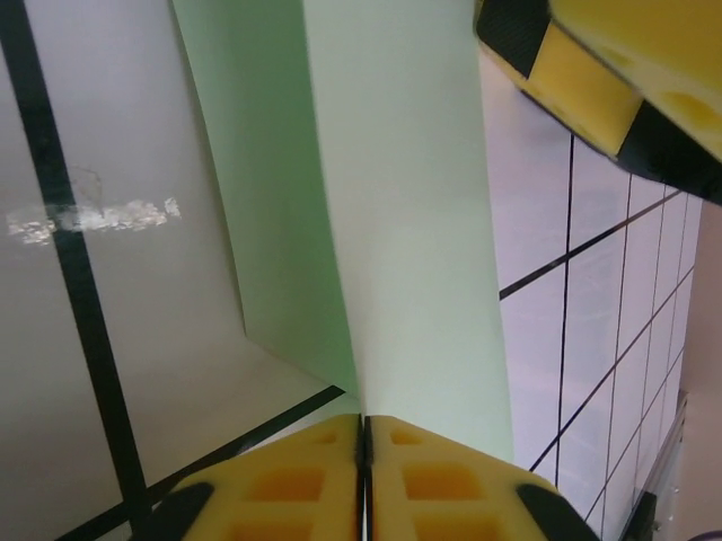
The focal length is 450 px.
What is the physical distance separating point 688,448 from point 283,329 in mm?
767

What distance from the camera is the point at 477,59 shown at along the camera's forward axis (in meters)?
0.129

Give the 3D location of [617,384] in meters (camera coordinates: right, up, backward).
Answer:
(0.187, -0.081, -0.319)

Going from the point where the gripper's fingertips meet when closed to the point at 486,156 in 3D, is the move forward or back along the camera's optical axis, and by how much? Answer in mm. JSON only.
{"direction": "forward", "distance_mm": 54}

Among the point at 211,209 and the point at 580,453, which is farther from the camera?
the point at 580,453

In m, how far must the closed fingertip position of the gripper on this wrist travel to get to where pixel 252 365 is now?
0.028

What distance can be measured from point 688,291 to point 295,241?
0.559m

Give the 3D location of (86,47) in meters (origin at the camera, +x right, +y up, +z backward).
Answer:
(-0.040, 0.033, -0.064)

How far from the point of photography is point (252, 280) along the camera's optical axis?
0.089 m

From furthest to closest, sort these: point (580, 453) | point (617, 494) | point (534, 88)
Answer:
1. point (617, 494)
2. point (580, 453)
3. point (534, 88)

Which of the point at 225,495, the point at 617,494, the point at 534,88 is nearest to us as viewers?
the point at 225,495

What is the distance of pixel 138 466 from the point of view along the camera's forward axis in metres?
0.078

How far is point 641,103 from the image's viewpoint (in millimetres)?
134

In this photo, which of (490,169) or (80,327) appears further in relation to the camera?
(490,169)

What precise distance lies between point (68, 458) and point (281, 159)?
63 mm

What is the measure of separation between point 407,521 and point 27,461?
5.7 cm

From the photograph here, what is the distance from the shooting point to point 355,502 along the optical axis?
6.0cm

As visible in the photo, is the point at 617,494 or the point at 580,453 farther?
the point at 617,494

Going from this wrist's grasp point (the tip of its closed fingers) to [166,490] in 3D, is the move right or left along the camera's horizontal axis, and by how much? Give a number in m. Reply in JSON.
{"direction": "left", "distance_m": 0.037}

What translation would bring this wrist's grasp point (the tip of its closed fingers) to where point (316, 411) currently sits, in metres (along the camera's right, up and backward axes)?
(-0.012, 0.001, -0.014)

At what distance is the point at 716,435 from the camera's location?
606 mm

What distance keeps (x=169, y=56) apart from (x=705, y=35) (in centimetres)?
7.7

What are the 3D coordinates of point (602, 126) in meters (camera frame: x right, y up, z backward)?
(0.076, 0.045, -0.137)

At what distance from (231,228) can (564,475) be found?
0.257 meters

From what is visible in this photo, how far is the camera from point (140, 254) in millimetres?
74

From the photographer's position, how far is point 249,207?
0.086 meters

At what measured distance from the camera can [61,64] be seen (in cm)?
6.3
